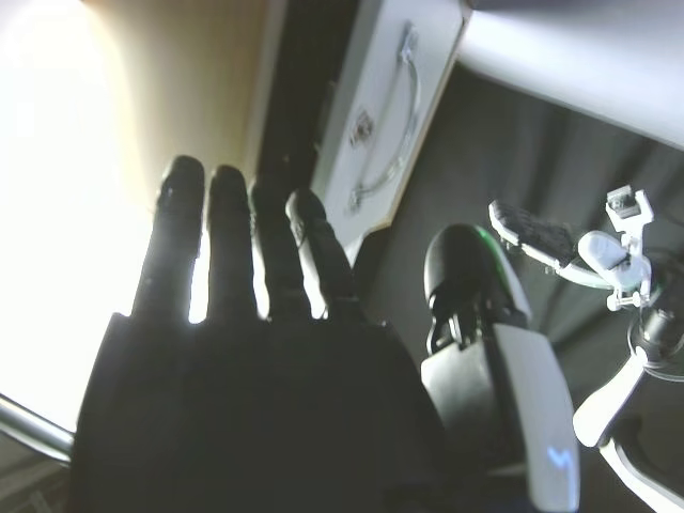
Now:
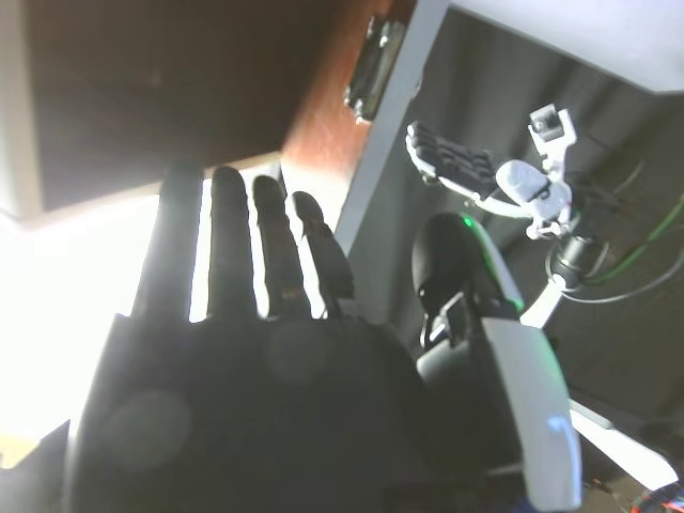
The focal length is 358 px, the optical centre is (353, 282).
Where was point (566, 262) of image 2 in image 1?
[648, 336]
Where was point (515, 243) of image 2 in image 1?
[593, 319]
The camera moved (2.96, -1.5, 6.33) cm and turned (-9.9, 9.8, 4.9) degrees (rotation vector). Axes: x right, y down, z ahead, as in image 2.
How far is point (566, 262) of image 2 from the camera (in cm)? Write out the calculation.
In image 1: (648, 336)
Lens distortion: too large to triangulate
Depth by eye ≈ 51.4 cm
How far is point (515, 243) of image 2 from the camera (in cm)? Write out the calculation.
In image 1: (593, 319)
Lens distortion: small
Without the rotation = (593, 319) rotated by (9.9, -9.8, -4.9) degrees = (512, 240)
Shift in x = 512 - 515 = -3 px, too small to triangulate
Depth by eye ≈ 99.6 cm
